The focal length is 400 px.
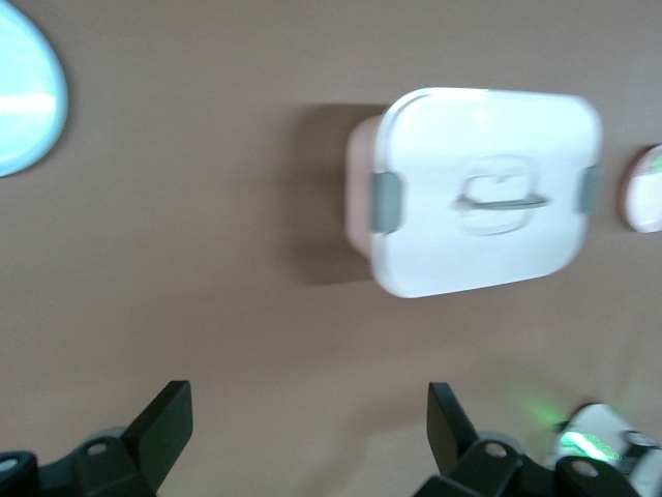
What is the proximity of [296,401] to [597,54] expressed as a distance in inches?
30.50

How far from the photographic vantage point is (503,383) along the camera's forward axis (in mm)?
819

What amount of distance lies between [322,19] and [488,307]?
1.822ft

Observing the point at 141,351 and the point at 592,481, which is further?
the point at 141,351

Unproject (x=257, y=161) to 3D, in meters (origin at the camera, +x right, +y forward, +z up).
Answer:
(-0.101, 0.522, 0.120)

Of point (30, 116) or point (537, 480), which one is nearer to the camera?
point (537, 480)

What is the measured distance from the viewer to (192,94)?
475mm

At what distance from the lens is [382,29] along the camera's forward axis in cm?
53.8

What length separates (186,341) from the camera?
1.799 feet

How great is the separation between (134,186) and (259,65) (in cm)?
21.1

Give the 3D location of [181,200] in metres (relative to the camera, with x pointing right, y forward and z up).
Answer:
(-0.191, 0.500, 0.066)

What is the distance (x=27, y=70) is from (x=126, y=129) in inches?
3.97

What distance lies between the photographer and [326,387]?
2.150ft

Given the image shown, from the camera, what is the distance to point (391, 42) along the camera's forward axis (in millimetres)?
547

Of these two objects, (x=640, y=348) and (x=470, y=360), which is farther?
(x=640, y=348)

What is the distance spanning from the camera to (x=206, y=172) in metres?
0.503

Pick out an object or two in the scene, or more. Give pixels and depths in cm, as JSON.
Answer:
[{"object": "box", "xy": [485, 191], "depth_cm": 48.0}, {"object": "light blue plate", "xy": [23, 95], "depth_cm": 41.2}]

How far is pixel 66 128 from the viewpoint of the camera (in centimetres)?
43.8
